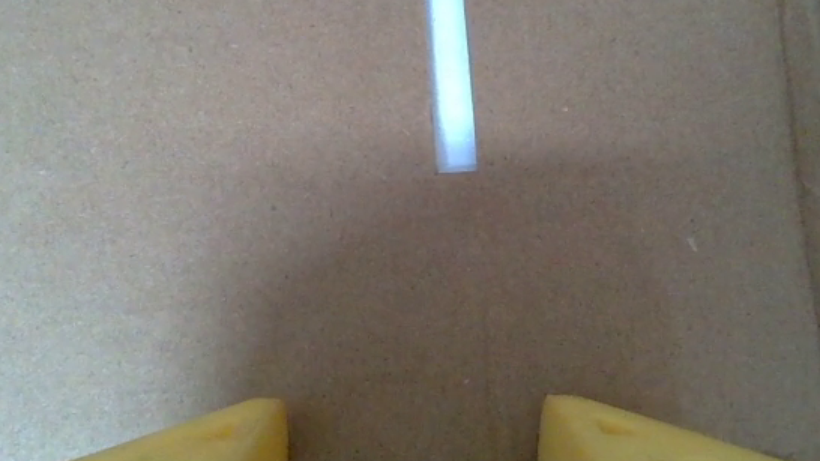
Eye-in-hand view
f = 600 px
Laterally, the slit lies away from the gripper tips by 0.2 in right.
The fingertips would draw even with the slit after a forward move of 1.4 in.
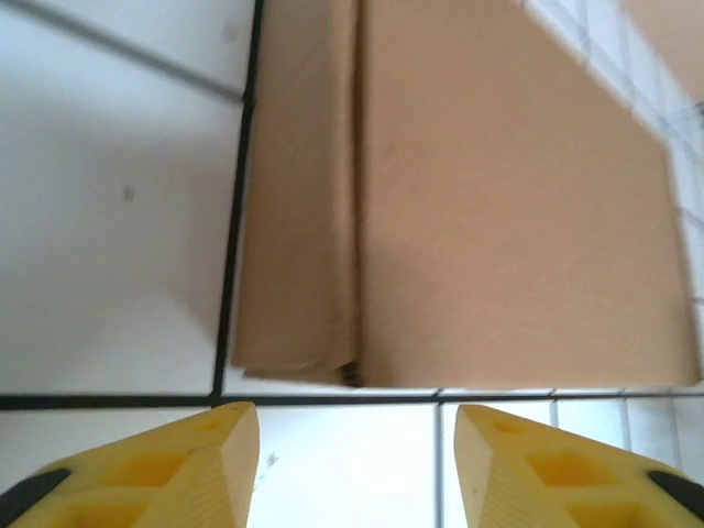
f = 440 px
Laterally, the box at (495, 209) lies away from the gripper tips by 1.8 in right.
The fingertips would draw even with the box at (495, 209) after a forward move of 2.6 in.
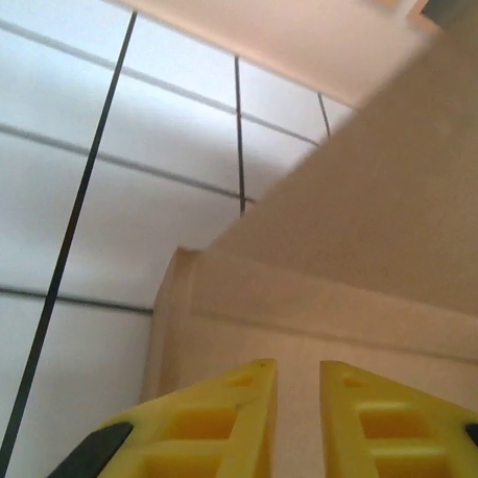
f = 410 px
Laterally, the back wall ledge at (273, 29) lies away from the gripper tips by 0.9 in left.
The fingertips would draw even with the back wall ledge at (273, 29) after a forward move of 16.4 in.
